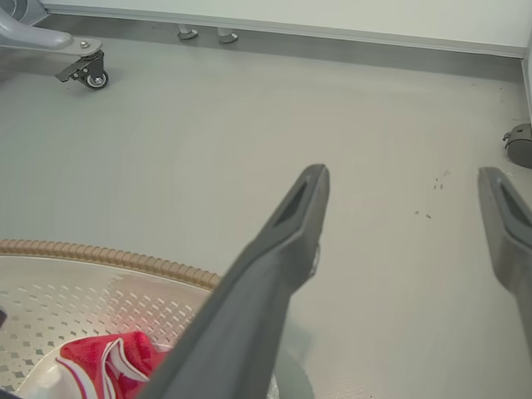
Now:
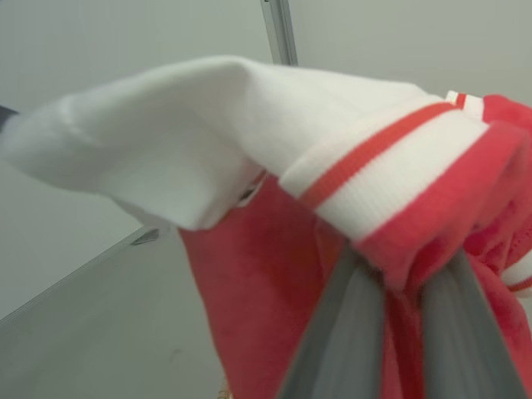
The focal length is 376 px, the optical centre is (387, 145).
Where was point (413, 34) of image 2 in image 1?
out of view
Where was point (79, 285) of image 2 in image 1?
out of view
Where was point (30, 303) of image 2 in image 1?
out of view
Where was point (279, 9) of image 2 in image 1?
out of view
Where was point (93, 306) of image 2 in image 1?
out of view
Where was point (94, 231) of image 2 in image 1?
out of view
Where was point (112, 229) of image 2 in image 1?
out of view
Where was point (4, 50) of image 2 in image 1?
out of view
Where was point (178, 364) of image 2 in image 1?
out of view
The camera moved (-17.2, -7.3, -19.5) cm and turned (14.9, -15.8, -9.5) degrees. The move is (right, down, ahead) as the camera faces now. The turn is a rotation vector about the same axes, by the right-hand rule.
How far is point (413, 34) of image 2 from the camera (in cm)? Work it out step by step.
Same point in image 1: out of view, so can't triangulate
Depth ≈ 83.2 cm
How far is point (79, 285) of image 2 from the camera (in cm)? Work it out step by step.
Same point in image 1: out of view, so can't triangulate
Depth ≈ 70.9 cm
